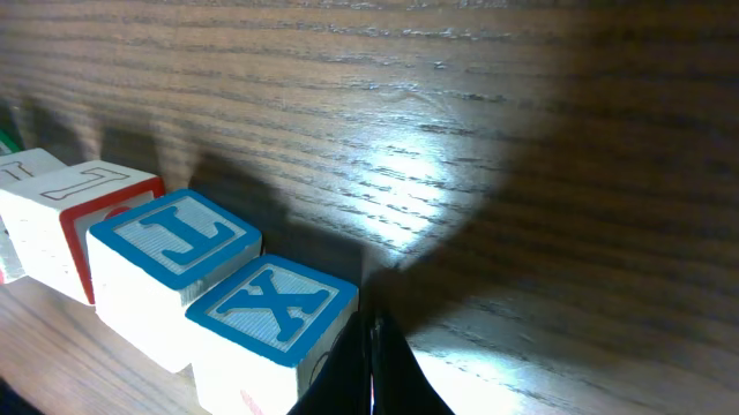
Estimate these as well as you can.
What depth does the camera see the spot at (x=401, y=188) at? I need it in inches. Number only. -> 3.1
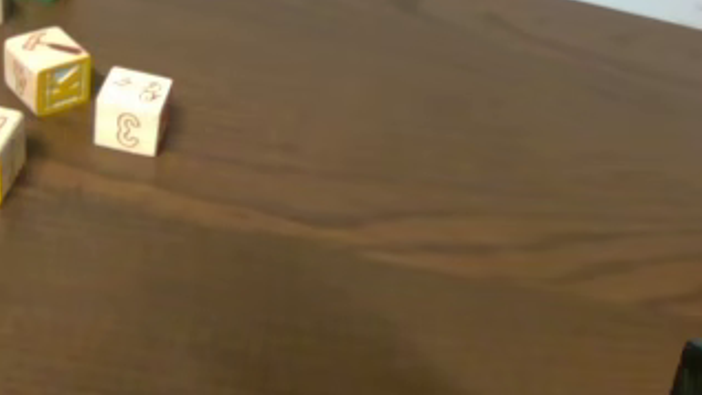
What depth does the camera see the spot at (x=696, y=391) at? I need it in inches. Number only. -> 3.8
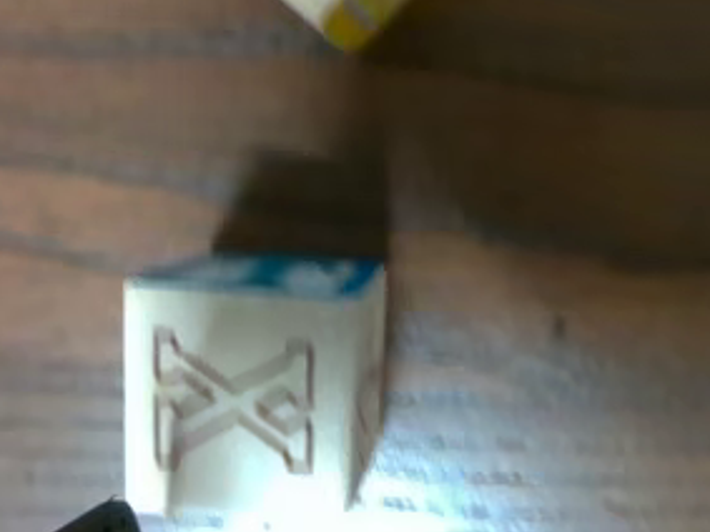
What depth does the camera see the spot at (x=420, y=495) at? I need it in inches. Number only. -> 5.3
